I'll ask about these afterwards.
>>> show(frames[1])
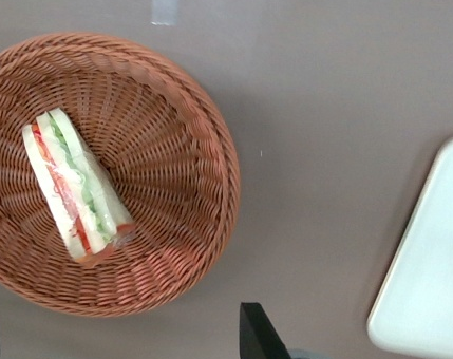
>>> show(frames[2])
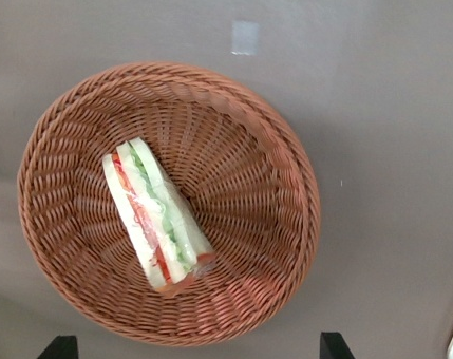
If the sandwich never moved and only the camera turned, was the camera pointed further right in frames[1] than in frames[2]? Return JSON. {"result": "yes"}
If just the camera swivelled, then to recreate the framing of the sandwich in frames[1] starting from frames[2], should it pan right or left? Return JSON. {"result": "right"}
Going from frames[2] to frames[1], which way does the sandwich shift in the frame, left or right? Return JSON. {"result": "left"}
